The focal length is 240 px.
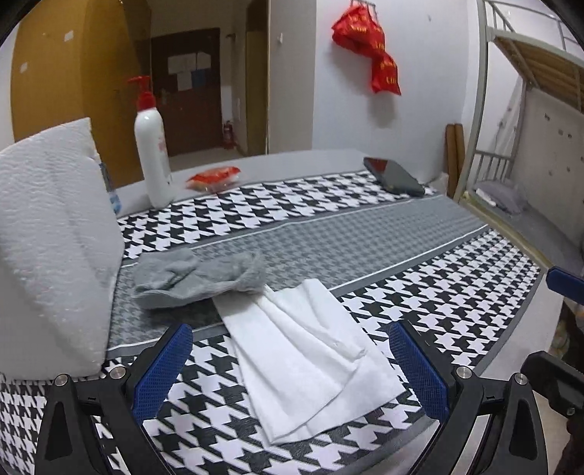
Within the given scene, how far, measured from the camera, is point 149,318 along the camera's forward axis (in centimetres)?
16.2

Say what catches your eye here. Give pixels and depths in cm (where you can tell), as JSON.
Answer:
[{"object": "white folded cloth", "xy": [308, 354], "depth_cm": 13.6}, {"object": "crumpled grey sock", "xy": [196, 279], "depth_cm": 17.3}, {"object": "white pillow-like cushion", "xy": [37, 246]}, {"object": "houndstooth table runner", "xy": [443, 312], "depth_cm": 17.0}]

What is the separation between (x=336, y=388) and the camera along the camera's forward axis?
0.400 ft

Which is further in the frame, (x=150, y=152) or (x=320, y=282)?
(x=150, y=152)

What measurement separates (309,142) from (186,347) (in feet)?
4.620

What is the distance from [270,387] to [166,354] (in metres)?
0.072

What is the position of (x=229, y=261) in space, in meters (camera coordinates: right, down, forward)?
(-0.052, 0.019, 0.192)

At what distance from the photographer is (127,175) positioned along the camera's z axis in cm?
156.3

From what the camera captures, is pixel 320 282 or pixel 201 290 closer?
pixel 201 290

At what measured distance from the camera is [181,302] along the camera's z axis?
0.497 ft

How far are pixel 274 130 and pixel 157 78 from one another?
243.0cm

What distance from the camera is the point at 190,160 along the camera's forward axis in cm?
306.1

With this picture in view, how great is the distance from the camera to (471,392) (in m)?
0.048

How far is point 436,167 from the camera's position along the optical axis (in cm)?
185.8

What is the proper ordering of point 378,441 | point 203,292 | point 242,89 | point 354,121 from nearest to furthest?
point 378,441 → point 203,292 → point 354,121 → point 242,89

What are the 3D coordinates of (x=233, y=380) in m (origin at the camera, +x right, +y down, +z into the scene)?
(-0.037, 0.090, 0.128)

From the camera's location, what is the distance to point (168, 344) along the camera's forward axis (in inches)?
3.23

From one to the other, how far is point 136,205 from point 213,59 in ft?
11.971
